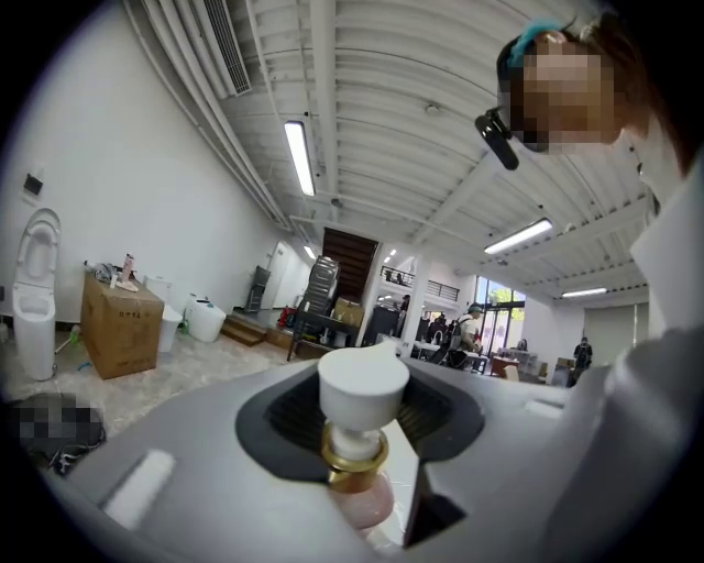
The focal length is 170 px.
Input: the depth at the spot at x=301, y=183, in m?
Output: About 1.995 meters
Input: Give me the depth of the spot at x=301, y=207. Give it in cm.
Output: About 329.0 centimeters
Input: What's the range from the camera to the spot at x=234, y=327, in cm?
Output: About 257.4 centimeters
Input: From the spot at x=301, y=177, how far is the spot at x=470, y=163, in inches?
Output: About 78.9 inches
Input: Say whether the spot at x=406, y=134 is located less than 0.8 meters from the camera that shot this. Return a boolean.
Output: False
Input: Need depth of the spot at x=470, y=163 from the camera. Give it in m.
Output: About 1.349 meters
